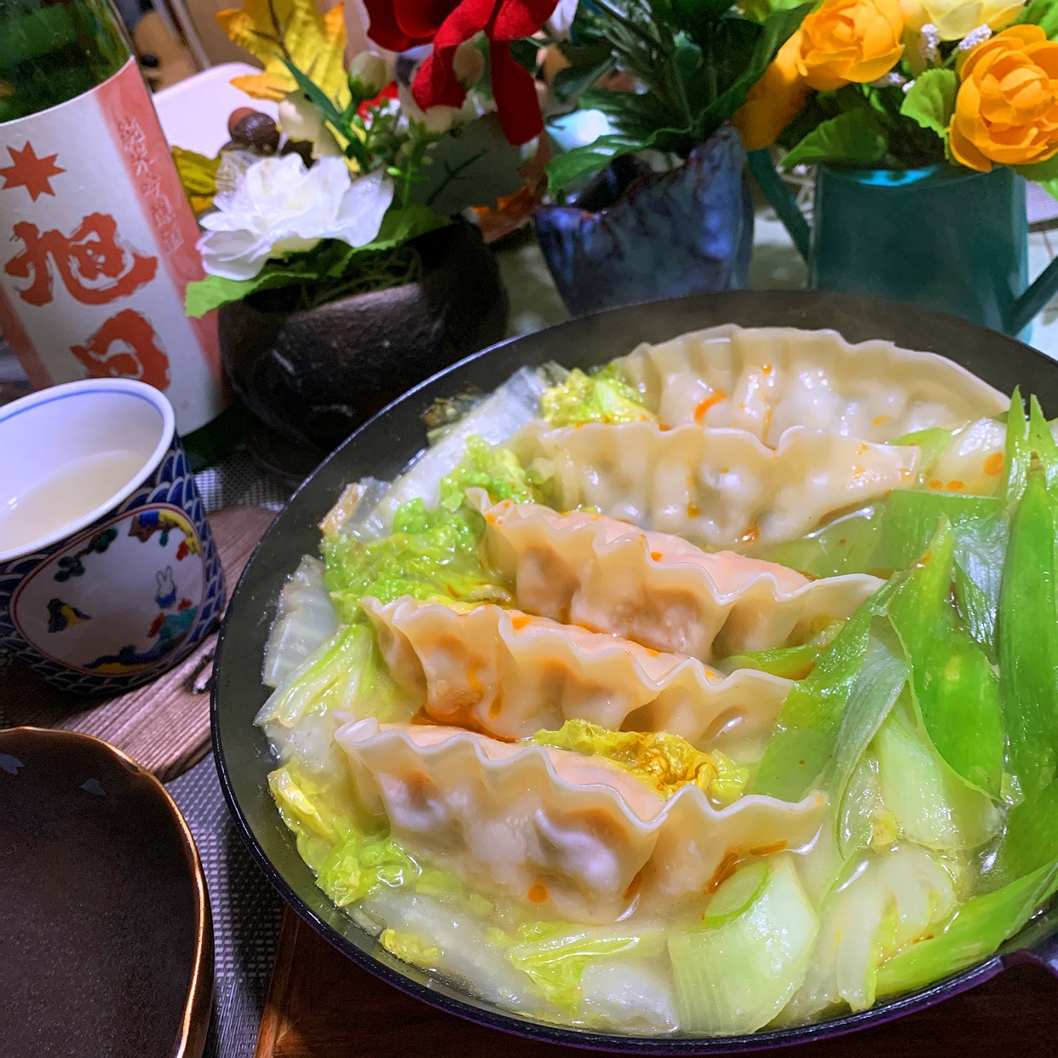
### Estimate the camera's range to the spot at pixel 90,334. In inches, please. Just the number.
17.0

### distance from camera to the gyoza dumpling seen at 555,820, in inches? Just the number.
12.5

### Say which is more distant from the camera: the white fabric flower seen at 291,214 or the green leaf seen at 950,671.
white fabric flower

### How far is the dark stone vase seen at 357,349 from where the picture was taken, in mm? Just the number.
419

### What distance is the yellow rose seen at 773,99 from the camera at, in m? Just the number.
0.413

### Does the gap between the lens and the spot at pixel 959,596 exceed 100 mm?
Yes

